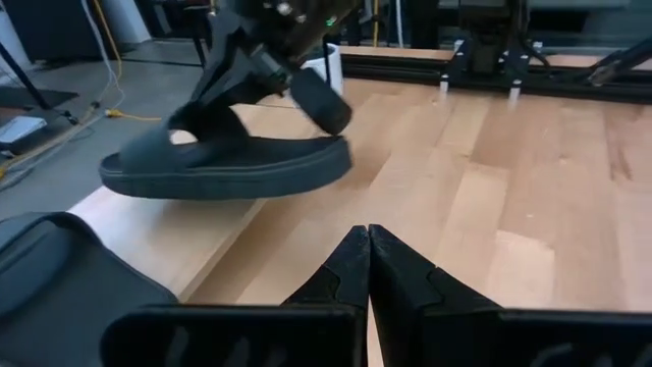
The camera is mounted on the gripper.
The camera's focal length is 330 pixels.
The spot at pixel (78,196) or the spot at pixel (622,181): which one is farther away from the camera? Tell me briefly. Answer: It would be the spot at pixel (78,196).
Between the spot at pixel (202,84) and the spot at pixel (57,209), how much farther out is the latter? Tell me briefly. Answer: Depth difference is 174.0 centimeters.
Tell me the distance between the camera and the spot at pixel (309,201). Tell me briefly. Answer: Depth: 38.1 centimeters.
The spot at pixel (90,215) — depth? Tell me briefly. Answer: That's 33.8 centimeters.
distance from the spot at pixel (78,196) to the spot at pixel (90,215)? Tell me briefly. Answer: That's roughly 224.5 centimeters.
